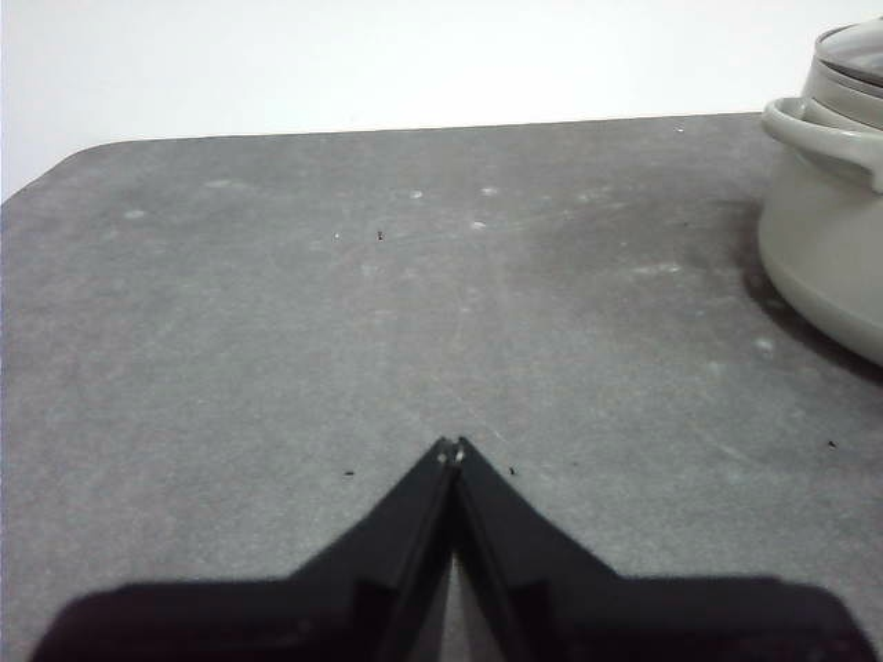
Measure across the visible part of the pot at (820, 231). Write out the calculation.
Real span ≈ 15.6 cm
Opposite edges: (820, 37), (820, 328)
Span in the image = 328 - 37 = 291 px
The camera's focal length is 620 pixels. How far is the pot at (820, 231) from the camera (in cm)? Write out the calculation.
Distance from the camera = focal length × real span / span in the image = 620 × 15.6 / 291 = 33.2 cm
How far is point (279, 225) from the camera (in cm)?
50.9
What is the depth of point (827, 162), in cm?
29.9
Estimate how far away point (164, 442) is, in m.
0.30
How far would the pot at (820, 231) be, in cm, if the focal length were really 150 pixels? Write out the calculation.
Distance from the camera = focal length × real span / span in the image = 150 × 15.6 / 291 = 8.0 cm
